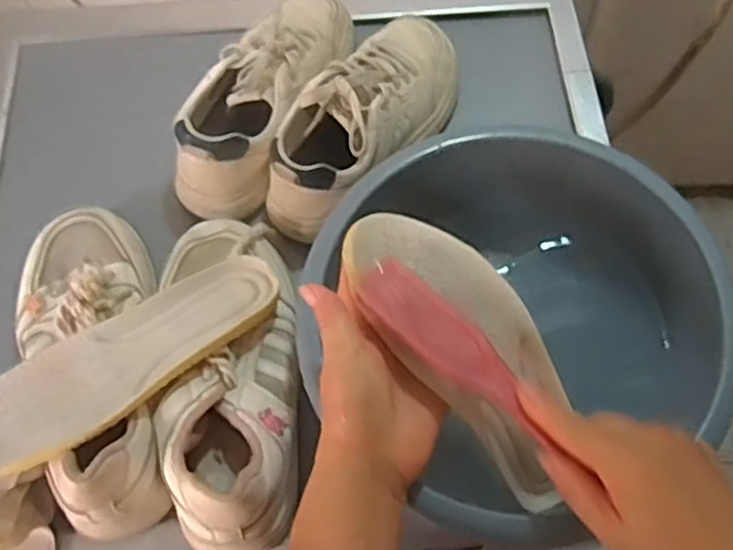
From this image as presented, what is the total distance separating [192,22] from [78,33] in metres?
0.113

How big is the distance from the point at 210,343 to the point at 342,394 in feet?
0.504

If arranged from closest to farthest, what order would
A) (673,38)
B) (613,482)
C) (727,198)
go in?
(613,482) → (673,38) → (727,198)

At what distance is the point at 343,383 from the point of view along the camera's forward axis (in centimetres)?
40.4

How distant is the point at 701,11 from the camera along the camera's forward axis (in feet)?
3.495

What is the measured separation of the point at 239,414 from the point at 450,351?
0.171m

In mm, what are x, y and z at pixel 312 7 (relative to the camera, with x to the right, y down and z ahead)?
(-49, -248, 672)

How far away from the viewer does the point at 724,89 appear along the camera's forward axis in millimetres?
1317

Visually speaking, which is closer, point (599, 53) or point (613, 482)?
point (613, 482)

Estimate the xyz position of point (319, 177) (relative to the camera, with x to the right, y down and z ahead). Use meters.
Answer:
(-0.036, -0.076, 0.568)

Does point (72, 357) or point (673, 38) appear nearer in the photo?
point (72, 357)

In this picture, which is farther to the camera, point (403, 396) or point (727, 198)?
point (727, 198)

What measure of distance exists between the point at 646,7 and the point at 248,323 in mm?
874

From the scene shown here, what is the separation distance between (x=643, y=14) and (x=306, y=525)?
0.996 meters

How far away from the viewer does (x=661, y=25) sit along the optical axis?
109.2 centimetres

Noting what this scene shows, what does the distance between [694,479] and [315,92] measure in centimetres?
40.7

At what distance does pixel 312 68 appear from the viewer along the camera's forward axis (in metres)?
0.639

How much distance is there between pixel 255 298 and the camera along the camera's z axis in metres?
0.540

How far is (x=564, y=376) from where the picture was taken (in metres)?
0.626

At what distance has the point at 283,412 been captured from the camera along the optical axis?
51.1 centimetres

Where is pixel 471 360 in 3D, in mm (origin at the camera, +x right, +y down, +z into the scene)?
(62, 50, 417)

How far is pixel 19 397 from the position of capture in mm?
508

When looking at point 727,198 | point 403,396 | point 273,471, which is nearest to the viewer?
point 403,396
